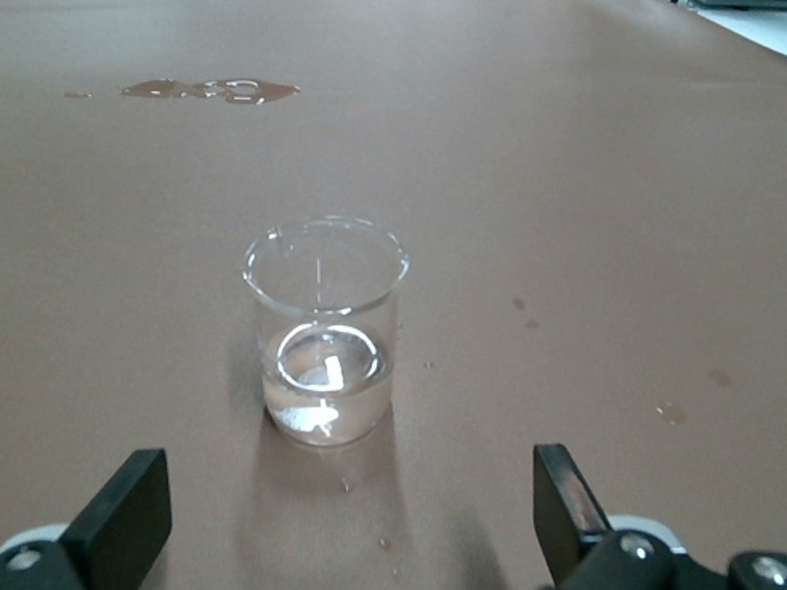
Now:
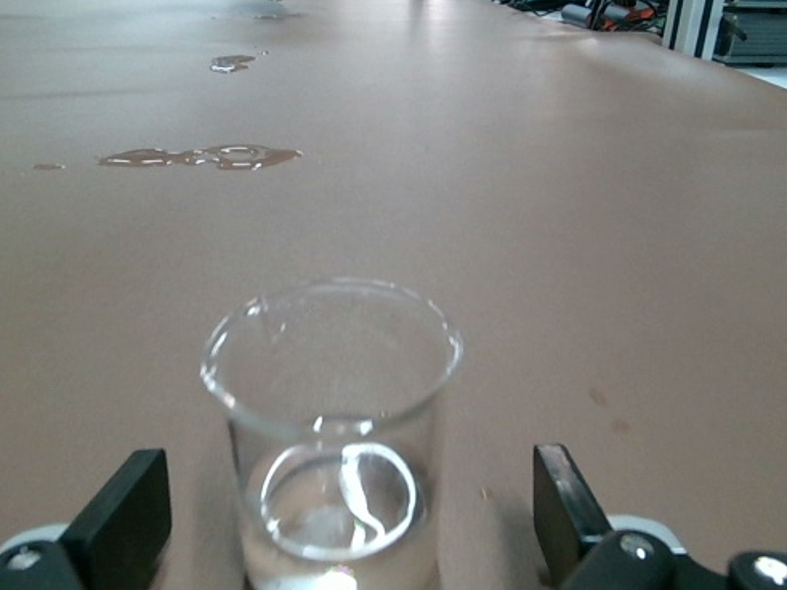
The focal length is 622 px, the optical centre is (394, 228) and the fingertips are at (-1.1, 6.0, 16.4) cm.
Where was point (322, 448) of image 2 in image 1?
[317, 325]
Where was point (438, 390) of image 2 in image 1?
[396, 292]
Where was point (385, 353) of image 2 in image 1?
[361, 266]
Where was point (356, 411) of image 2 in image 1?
[340, 305]
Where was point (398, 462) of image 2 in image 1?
[366, 340]
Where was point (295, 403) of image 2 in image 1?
[297, 299]
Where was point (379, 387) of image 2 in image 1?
[355, 291]
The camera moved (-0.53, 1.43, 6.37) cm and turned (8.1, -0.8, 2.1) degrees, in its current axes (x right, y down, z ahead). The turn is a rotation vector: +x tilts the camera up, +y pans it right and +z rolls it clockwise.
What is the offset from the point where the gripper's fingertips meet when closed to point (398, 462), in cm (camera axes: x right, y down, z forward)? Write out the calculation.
In image 1: (366, 340)
Lens distortion: small, but there's too little parallax to triangulate reliably
Depth by eye ~ 17.3 cm
Right of the camera = (x - centre x) * depth / focal length = (398 - 394) * 17.3 / 622 = 0.1 cm
Down from the camera = (y - centre y) * depth / focal length = (462 - 228) * 17.3 / 622 = 6.5 cm
Offset = (right, down, depth) - fingertips = (0.1, 6.5, 17.3) - (-1.1, 6.0, 16.4) = (1.2, 0.5, 0.9) cm
Between the fingers? maybe
